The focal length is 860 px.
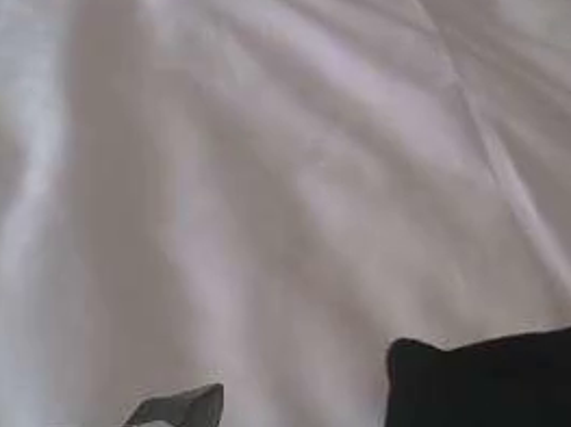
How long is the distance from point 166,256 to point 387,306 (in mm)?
79

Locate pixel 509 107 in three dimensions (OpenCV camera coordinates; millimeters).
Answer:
(132, -63, 492)

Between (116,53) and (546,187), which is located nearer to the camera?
(546,187)

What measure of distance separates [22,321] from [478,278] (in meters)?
0.161

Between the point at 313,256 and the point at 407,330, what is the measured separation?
5.2 cm

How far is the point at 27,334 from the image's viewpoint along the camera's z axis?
0.255m

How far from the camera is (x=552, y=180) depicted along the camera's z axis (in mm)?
411

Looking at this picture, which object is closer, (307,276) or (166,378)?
(166,378)

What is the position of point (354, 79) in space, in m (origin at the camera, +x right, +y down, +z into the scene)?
(0.042, -0.079, 0.503)

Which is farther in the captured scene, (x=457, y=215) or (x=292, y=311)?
(x=457, y=215)

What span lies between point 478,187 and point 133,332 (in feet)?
0.626

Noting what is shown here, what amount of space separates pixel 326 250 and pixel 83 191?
0.095 metres

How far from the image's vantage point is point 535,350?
0.262m

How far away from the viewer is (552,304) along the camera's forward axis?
30.6cm

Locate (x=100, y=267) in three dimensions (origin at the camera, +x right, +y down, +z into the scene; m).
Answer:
(-0.061, 0.018, 0.292)

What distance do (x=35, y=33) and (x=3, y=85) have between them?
8.6cm

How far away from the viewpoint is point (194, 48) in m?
0.523

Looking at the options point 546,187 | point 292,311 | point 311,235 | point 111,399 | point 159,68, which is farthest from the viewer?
point 159,68

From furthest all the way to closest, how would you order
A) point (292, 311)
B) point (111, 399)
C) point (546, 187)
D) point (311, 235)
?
point (546, 187)
point (311, 235)
point (292, 311)
point (111, 399)

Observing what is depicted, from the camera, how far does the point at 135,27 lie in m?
0.546

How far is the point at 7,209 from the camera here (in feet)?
1.030

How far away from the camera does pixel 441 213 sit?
36.5 cm

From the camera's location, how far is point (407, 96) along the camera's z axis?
48.3 cm
